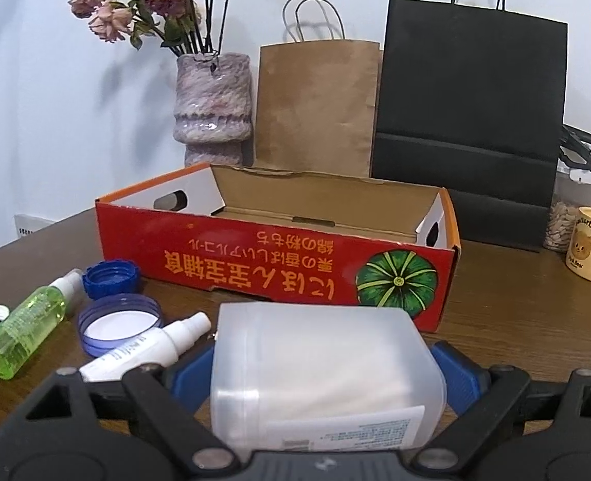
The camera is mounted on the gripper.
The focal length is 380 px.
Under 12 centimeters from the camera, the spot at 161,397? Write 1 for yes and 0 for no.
1
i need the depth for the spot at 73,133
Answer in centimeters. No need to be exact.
Around 86 centimeters.
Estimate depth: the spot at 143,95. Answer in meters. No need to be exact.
Around 0.75 meters.
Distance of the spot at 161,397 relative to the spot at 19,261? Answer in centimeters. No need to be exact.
Around 43 centimeters.
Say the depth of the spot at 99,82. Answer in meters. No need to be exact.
Around 0.78 meters.
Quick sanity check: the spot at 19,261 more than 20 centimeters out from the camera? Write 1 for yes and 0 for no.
1
